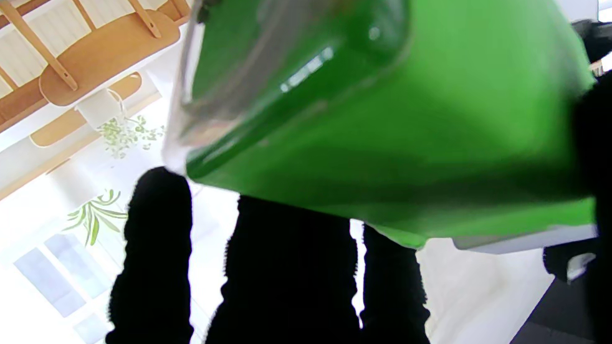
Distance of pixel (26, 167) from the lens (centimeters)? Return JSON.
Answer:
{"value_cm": 41.4}
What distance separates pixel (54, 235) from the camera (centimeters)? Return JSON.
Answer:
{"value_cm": 42.7}
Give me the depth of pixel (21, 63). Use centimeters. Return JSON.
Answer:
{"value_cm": 40.8}
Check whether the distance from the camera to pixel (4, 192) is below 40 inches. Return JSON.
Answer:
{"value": true}
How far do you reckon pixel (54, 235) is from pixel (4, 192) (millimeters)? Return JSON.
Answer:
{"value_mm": 73}
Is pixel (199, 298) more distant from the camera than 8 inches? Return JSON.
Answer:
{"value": true}
